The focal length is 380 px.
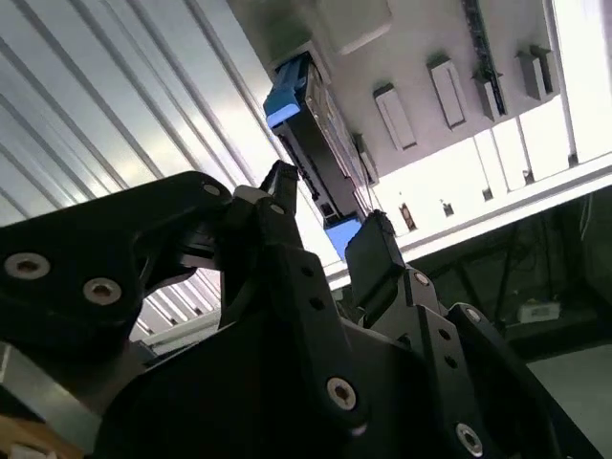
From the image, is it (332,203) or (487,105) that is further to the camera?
(487,105)

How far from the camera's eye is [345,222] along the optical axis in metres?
0.210

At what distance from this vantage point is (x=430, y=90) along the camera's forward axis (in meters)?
0.314

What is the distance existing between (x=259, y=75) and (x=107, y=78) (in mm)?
133

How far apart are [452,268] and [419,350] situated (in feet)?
4.671

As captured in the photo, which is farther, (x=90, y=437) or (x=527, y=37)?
(x=527, y=37)

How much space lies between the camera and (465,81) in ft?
1.011

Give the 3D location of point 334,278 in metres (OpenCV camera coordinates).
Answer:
(0.035, 0.059, 0.439)

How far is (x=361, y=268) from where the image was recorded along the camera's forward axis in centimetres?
13.8

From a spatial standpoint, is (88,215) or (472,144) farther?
(472,144)

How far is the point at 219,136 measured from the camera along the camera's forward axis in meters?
0.352

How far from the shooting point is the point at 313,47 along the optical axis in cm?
26.6

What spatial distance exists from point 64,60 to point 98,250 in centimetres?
33.1

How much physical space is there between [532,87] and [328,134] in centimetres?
21.0

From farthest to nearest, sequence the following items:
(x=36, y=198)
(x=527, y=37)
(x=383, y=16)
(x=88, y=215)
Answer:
1. (x=36, y=198)
2. (x=527, y=37)
3. (x=383, y=16)
4. (x=88, y=215)

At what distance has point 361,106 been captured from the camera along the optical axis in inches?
12.65

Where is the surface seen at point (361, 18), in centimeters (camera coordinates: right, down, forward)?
(2.6, -9.3, 16.7)

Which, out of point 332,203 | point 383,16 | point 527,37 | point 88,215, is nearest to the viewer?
point 88,215

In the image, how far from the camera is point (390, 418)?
69mm

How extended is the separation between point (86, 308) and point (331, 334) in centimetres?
4.3

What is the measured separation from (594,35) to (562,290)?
146.7 centimetres

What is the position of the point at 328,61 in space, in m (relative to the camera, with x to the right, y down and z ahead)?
(0.020, -0.133, 0.304)

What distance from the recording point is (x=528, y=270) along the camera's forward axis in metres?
1.427
